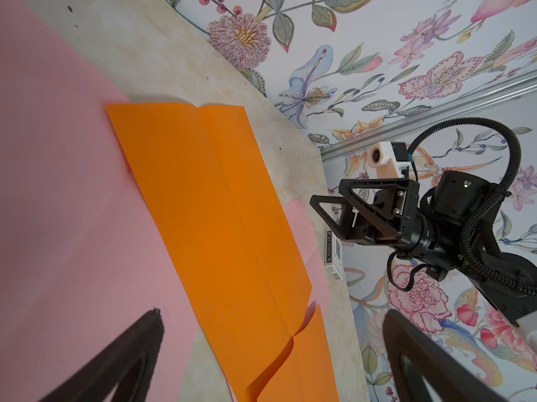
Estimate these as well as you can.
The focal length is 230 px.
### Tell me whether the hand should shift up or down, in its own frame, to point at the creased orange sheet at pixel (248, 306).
Down

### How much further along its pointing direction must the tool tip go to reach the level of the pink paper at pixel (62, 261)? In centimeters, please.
3.0cm

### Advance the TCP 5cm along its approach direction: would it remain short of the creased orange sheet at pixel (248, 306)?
Yes

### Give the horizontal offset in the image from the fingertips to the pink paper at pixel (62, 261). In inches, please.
Left by 4.4in

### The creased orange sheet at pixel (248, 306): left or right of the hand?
Left

